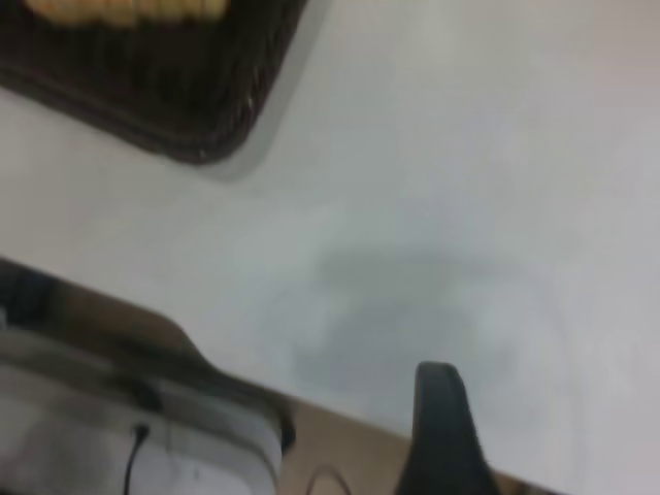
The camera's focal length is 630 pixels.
Input: At what distance from the camera does the basket located at (156,93) appear?
Output: 451 millimeters
